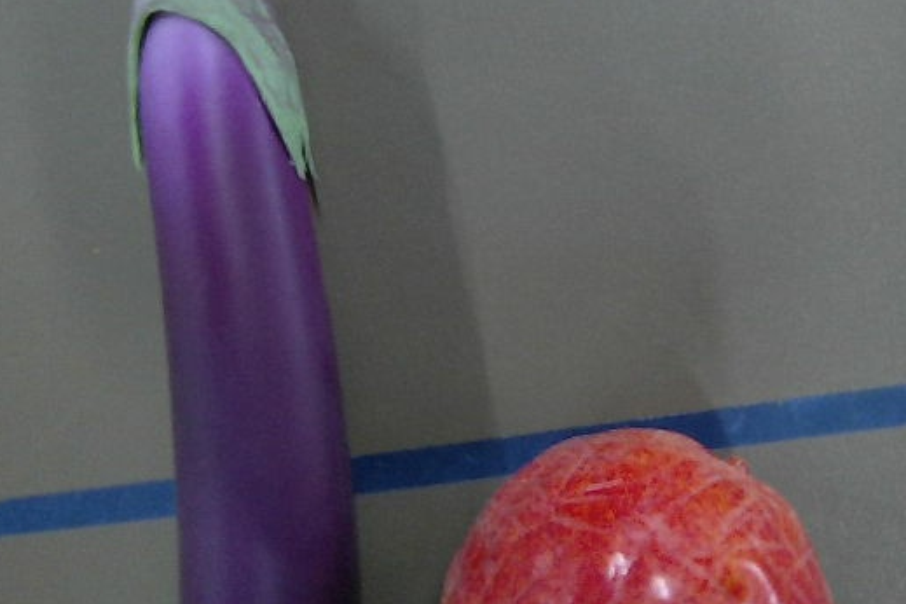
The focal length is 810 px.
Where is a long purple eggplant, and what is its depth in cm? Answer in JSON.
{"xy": [222, 140], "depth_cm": 18.3}
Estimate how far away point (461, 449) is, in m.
0.209
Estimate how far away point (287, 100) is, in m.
0.192
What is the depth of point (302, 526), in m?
0.177
